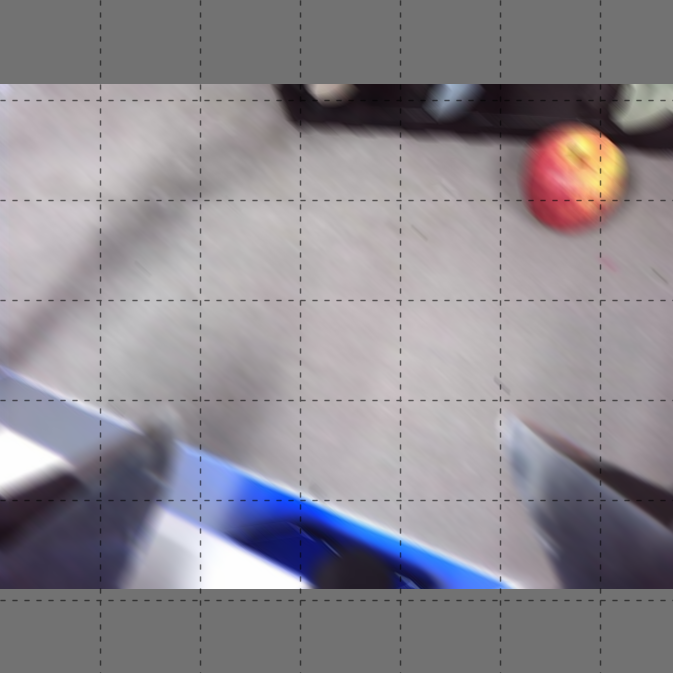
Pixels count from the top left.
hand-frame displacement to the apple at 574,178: Right by 7 in / up by 2 in / forward by 10 in.
